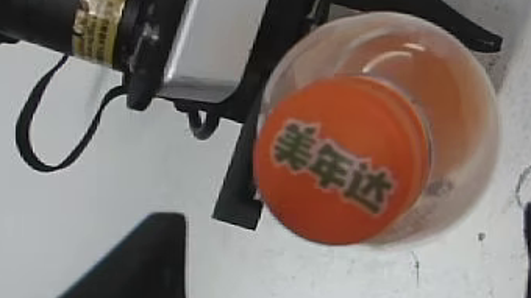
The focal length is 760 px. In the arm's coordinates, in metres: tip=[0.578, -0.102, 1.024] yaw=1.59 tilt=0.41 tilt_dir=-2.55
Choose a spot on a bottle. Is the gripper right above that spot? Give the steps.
Bottle: at (378, 139)
Going straight down, the gripper lands at: (373, 245)
Error right in the image ≈ 0.001 m
Error up in the image ≈ 0.019 m
Image right, in the arm's axes = (cos(yaw), sin(yaw)) = (cos(1.59), sin(1.59)) = (-0.019, 1.000)
Image up, in the arm's axes = (-sin(yaw), cos(yaw)) = (-1.000, -0.019)
Move = error right · image right + error up · image up = 0.001 · (-0.019, 1.000) + 0.019 · (-1.000, -0.019) = (-0.019, 0.001) m
Target = tip + move = (0.578, -0.102) + (-0.019, 0.001) = (0.559, -0.101) m
Length of the move = √((-0.019)² + 0.001²) = 0.019 m
Lined up (within 0.02 m)? 0.019 < 0.02, so yes
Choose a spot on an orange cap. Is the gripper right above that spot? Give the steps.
Orange cap: at (344, 158)
Going straight down, the gripper lands at: (373, 245)
Error right in the image ≈ -0.005 m
Error up in the image ≈ 0.015 m
Image right, in the arm's axes = (cos(yaw), sin(yaw)) = (cos(1.59), sin(1.59)) = (-0.019, 1.000)
Image up, in the arm's axes = (-sin(yaw), cos(yaw)) = (-1.000, -0.019)
Move = error right · image right + error up · image up = -0.005 · (-0.019, 1.000) + 0.015 · (-1.000, -0.019) = (-0.015, -0.005) m
Target = tip + move = (0.578, -0.102) + (-0.015, -0.005) = (0.563, -0.107) m
Length of the move = √((-0.015)² + (-0.005)²) = 0.016 m
Lined up (within 0.02 m)? 0.016 < 0.02, so yes
